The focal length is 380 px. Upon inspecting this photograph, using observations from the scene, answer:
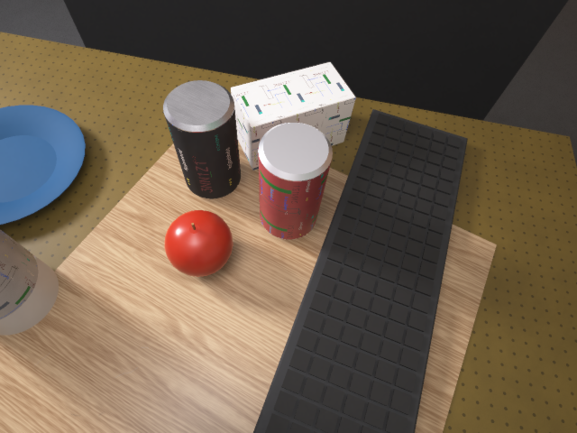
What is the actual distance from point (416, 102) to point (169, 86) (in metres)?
0.561

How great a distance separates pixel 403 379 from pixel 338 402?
0.063 metres

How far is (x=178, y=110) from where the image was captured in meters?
0.343

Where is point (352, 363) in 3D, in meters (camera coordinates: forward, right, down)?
(0.344, 0.059, 0.134)

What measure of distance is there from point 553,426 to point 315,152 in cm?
33.1

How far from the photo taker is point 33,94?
1.665 ft

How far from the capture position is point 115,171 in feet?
1.488

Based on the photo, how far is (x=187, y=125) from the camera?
0.336 meters

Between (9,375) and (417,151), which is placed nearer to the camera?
(9,375)

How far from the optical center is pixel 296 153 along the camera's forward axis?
327 millimetres

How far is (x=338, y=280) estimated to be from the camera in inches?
15.19

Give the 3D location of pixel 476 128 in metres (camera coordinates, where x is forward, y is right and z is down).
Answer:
(0.523, 0.262, -0.122)

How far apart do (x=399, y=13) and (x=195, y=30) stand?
419 mm

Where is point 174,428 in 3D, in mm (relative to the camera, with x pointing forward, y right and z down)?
(326, -99, 184)

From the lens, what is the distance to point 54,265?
392mm

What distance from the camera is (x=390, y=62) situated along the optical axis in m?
0.775

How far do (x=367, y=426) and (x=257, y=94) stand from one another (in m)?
0.347

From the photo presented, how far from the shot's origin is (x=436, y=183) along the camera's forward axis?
1.489 ft

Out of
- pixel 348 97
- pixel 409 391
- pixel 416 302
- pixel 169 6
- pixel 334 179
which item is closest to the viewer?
pixel 409 391

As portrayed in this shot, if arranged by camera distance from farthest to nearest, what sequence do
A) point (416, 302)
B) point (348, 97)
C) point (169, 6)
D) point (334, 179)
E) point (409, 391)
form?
point (169, 6) > point (334, 179) > point (348, 97) > point (416, 302) > point (409, 391)

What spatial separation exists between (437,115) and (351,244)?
0.258 m
